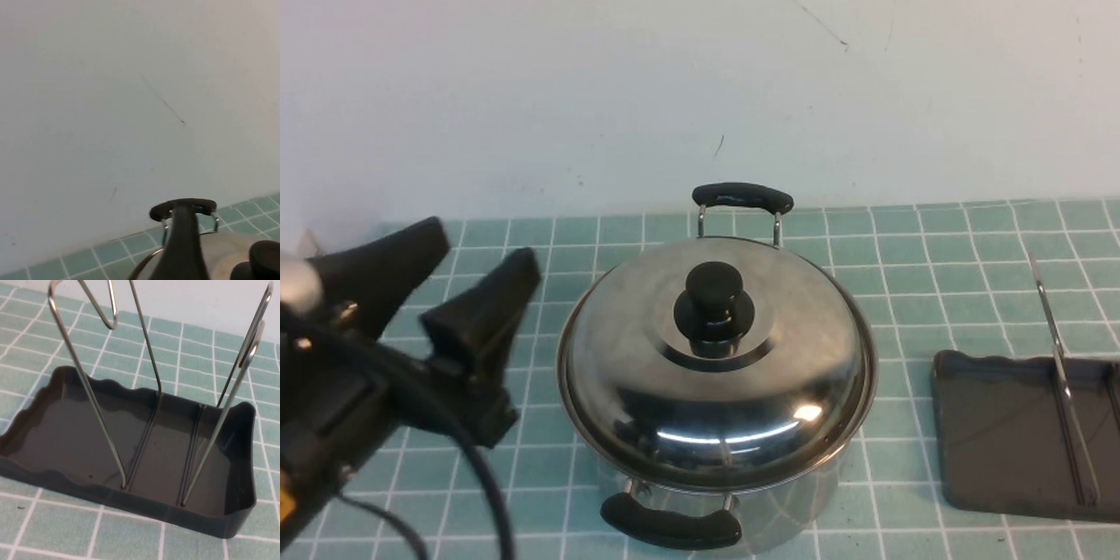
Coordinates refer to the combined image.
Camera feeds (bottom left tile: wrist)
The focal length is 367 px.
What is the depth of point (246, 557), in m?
0.306
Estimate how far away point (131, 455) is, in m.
0.358
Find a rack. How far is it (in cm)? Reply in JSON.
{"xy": [73, 477], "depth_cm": 29.7}
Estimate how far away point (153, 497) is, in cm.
32.6
